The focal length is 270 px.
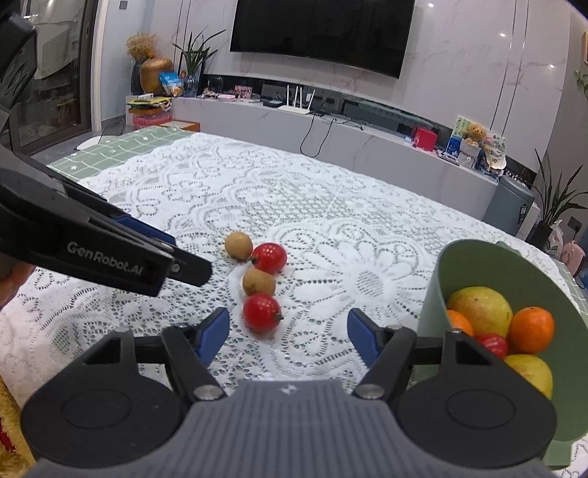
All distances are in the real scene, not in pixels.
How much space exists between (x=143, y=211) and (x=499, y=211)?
165.4 centimetres

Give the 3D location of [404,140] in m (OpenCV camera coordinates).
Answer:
(0.736, -0.688, 1.569)

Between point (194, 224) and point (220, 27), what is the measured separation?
7.135ft

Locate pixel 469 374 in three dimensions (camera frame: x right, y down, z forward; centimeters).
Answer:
(4.6, 3.2, 5.4)

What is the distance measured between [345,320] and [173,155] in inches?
17.10

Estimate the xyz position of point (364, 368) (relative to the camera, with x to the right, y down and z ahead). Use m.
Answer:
(0.056, 0.090, 0.187)

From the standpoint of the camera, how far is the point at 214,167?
17.49 inches

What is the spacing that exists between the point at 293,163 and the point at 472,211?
1.503 m

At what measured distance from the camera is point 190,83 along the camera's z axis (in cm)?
185.3

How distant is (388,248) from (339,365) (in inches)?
7.23

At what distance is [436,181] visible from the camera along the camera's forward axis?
4.863 feet

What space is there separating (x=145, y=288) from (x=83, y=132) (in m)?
2.910

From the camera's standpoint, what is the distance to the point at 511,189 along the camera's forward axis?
1119mm

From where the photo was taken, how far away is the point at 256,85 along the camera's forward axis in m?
1.867

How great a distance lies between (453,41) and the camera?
115.0 centimetres

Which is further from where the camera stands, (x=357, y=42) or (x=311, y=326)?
(x=357, y=42)

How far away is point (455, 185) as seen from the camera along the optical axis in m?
1.443

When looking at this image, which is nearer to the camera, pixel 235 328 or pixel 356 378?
pixel 356 378

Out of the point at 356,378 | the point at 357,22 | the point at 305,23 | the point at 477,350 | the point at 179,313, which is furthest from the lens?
the point at 305,23

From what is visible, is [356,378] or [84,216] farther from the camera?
[356,378]

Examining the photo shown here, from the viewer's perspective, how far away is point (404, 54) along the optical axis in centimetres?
129.1

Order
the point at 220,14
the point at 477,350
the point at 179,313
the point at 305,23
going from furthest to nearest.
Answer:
the point at 220,14
the point at 305,23
the point at 179,313
the point at 477,350

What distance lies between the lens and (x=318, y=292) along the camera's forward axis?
0.246m
